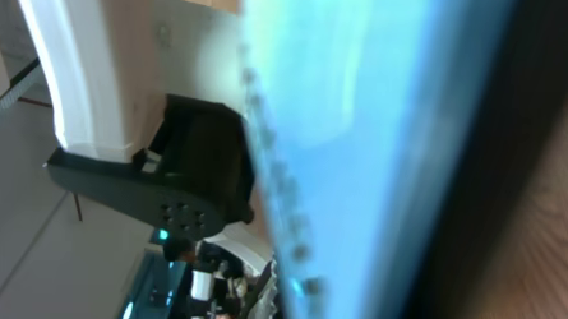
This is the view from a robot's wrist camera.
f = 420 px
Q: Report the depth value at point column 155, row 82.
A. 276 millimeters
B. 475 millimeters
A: A
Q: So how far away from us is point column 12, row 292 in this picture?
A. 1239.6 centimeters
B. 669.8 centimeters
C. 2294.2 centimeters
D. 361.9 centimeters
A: D
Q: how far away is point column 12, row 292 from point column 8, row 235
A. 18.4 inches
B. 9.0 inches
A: A
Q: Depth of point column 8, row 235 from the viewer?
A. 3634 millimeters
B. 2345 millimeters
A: A
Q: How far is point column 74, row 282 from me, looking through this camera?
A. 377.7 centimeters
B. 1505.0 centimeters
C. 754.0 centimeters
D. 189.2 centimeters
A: A
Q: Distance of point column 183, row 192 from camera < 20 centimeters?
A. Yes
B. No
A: B
